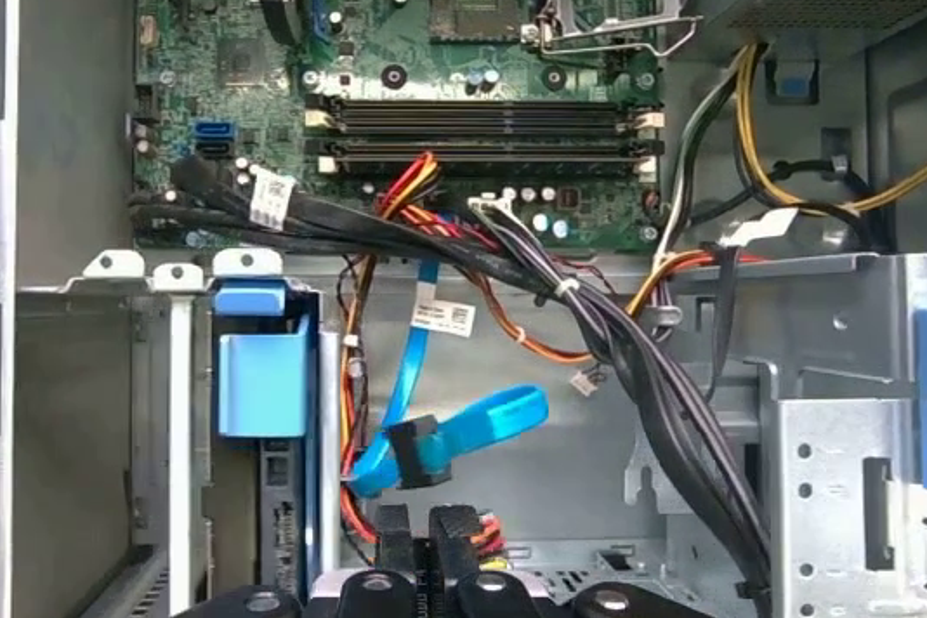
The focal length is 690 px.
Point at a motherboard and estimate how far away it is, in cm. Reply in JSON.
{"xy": [349, 6], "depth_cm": 32.3}
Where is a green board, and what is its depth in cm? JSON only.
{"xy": [214, 65], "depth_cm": 32.0}
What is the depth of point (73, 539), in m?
0.249
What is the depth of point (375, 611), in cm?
10.4
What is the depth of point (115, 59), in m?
0.293
